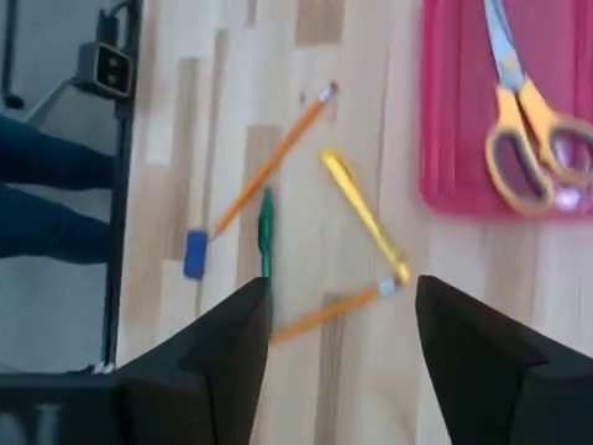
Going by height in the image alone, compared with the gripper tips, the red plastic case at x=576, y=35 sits higher.
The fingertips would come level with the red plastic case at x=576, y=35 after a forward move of 9 inches.
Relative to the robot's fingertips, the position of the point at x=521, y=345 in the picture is lower.
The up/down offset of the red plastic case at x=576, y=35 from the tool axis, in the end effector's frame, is 3 inches up.
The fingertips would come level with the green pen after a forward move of 10 inches.
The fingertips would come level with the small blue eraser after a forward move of 11 inches.
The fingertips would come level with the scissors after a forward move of 8 inches.
